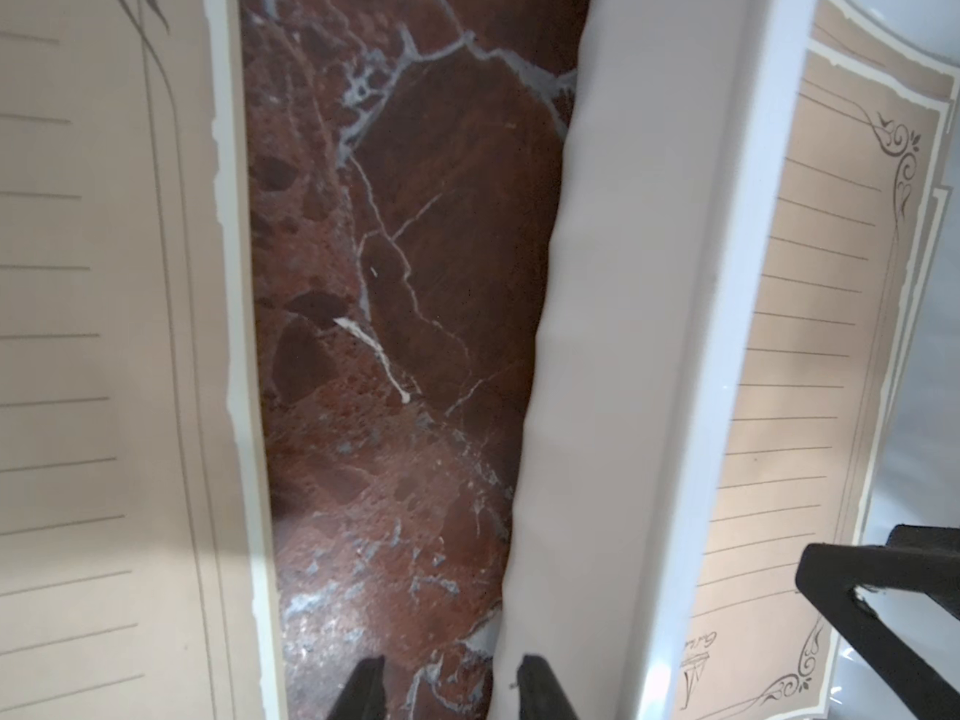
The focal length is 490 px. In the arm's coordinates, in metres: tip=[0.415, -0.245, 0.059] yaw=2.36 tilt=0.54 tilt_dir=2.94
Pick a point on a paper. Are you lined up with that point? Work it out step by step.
Paper: pixel (11, 664)
Spot straight below the gripper: (380, 575)
Gap right in the image: about -0.078 m
Gap up in the image: about 0.000 m
Image right, in the arm's axes = (cos(yaw), sin(yaw)) = (cos(2.36), sin(2.36)) = (-0.710, 0.704)
Image up, in the arm's axes = (-sin(yaw), cos(yaw)) = (-0.704, -0.710)
Move = gap right * image right + gap up * image up = -0.078 * (-0.710, 0.704) + 0.000 * (-0.704, -0.710) = (0.055, -0.055) m
New position = tip + move = (0.415, -0.245) + (0.055, -0.055) = (0.470, -0.300) m
Distance to move = sqrt(0.055^2 + (-0.055)^2) = 0.078 m
Lined up (within 0.02 m)? 0.078 >= 0.02, so no
